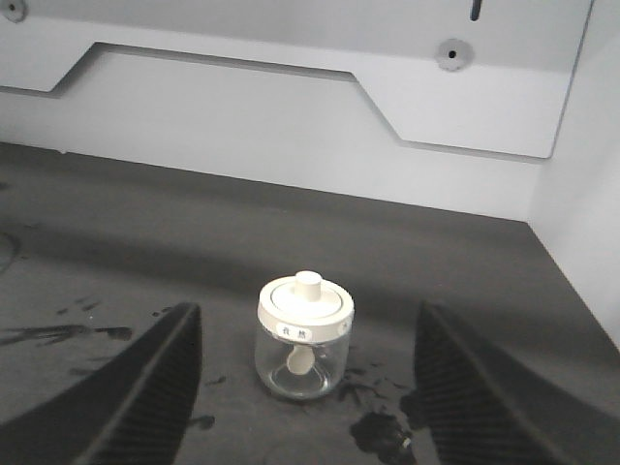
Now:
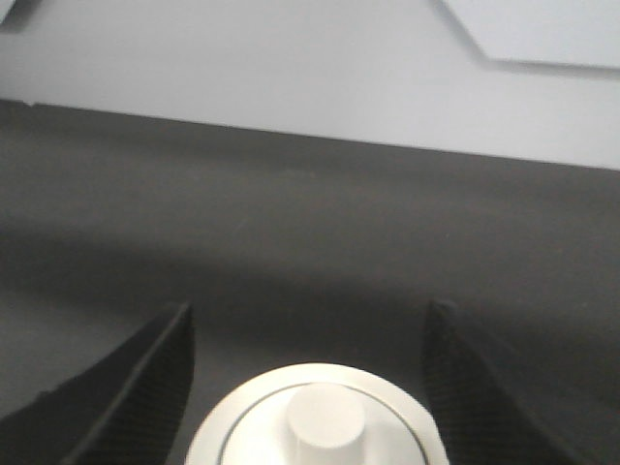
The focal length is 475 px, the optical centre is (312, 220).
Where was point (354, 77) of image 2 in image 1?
[312, 146]
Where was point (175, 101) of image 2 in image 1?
[180, 155]
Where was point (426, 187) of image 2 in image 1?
[359, 221]
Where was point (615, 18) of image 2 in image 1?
[477, 119]
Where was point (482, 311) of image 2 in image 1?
[383, 286]
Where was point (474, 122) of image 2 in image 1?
[393, 180]
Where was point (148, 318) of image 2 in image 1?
[197, 284]
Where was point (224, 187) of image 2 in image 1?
[225, 217]
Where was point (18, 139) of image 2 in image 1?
[66, 179]
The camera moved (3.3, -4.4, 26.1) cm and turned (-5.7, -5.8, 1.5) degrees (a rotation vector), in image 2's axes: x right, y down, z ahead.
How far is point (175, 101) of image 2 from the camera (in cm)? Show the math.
Match in image 1: (180, 155)
Lens distortion: small
Without the rotation = (180, 155) rotated by (5.7, 5.8, -1.5) degrees = (226, 111)
Shift in x = 226 - 175 = 51 px
Pixels from centre = 226 - 312 = -86 px
Depth = (focal length * move right - pixels from centre * move ahead) / shift = (475 * 3.3 - (-86) * 26.1) / 51 = (1567.5 - (-2244.6)) / 51 = 3812.1 / 51 = 74.7 cm
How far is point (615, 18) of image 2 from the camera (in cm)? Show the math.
Match in image 1: (477, 119)
Lens distortion: small
Without the rotation = (477, 119) rotated by (5.7, 5.8, -1.5) degrees = (535, 58)
Shift in x = 535 - 615 = -80 px
Pixels from centre = 535 - 312 = 223 px
Depth = (focal length * move right - pixels from centre * move ahead) / shift = (475 * 3.3 - 223 * 26.1) / (-80) = (1567.5 - 5820.3) / (-80) = -4252.8 / (-80) = 53.2 cm
